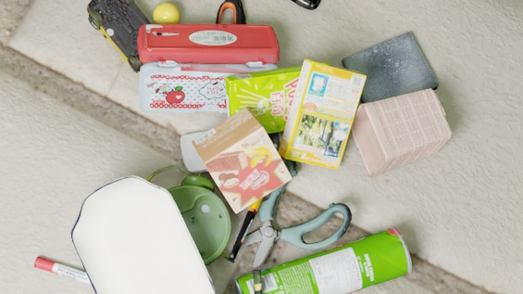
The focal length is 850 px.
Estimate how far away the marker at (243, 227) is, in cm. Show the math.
Opposite edges: (258, 200), (229, 261)
Real size parallel to the image plane ≈ 9.2 cm
Size in pixels = √((258 - 229)² + (261 - 200)²) = 68 px
Distance = focal length × real size / size in pixels = 850 × 9.2 / 68 = 115.0 cm
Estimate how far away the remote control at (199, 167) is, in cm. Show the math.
Opposite edges: (181, 155), (280, 137)
Real size parallel to the image plane ≈ 14.5 cm
Size in pixels = √((280 - 181)² + (155 - 137)²) = 101 px
Distance = focal length × real size / size in pixels = 850 × 14.5 / 101 = 122.0 cm
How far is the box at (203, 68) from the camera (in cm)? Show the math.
Opposite edges: (138, 59), (279, 59)
Real size parallel to the image plane ≈ 20.2 cm
Size in pixels = 279 - 138 = 141 px
Distance = focal length × real size / size in pixels = 850 × 20.2 / 141 = 121.8 cm
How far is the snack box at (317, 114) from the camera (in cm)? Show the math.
Opposite edges: (335, 67), (308, 164)
Real size parallel to the image plane ≈ 14.1 cm
Size in pixels = √((335 - 308)² + (164 - 67)²) = 101 px
Distance = focal length × real size / size in pixels = 850 × 14.1 / 101 = 118.7 cm
